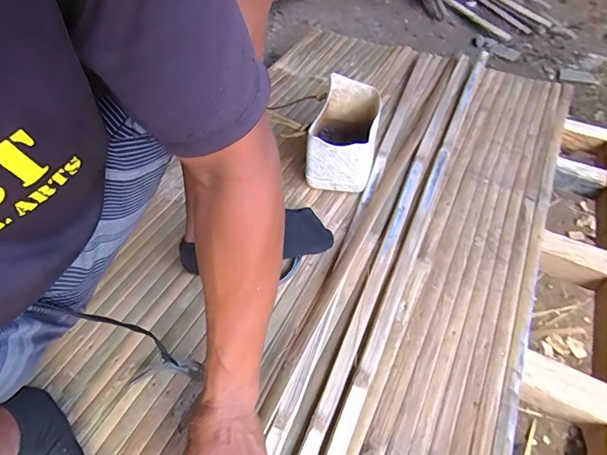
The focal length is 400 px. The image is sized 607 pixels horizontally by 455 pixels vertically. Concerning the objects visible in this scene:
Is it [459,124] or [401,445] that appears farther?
[459,124]

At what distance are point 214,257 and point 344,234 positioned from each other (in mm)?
358

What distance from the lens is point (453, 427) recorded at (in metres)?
0.475

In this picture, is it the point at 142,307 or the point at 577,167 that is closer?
the point at 142,307

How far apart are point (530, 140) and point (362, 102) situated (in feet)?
1.325

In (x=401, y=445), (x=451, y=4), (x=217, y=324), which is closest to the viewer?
(x=217, y=324)

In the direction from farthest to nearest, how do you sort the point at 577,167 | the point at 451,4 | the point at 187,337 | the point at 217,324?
the point at 451,4
the point at 577,167
the point at 187,337
the point at 217,324

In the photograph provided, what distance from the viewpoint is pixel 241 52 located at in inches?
9.41

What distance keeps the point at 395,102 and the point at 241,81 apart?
0.776 metres

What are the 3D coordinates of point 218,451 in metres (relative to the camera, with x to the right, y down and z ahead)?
(-0.077, 0.204, 0.363)

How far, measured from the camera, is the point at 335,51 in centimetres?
106.8

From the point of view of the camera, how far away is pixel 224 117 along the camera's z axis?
25.1cm

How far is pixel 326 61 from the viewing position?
104.7 cm

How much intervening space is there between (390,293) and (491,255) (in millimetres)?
193

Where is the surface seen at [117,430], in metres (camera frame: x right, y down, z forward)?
(-0.213, 0.232, 0.454)

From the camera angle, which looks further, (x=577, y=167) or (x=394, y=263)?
(x=577, y=167)

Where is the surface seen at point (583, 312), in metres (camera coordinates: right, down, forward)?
(0.566, 0.172, 0.829)

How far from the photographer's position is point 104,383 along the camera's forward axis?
1.607 feet

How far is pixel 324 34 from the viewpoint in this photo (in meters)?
1.126

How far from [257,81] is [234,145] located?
0.045 m

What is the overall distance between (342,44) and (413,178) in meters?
0.535

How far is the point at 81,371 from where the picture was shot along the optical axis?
497 millimetres

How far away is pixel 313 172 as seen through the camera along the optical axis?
2.241ft
